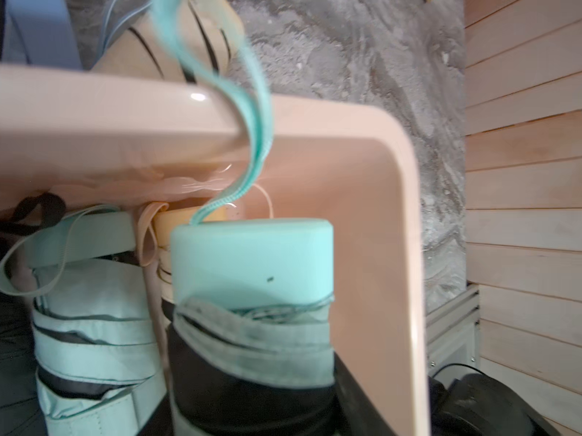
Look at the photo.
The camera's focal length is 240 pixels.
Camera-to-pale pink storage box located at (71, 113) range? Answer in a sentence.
The scene depth at the pale pink storage box located at (71, 113) is 48 mm.
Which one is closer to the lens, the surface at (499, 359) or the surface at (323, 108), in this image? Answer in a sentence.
Looking at the surface at (499, 359) and the surface at (323, 108), what sits nearer the lens is the surface at (323, 108).
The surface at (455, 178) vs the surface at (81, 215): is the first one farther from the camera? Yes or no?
yes
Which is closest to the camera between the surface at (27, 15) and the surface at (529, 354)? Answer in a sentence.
Comparing the surface at (27, 15) with the surface at (529, 354), the nearer to the camera is the surface at (27, 15).
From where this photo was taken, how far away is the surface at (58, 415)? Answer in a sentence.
The surface at (58, 415) lies at roughly 119 mm from the camera.
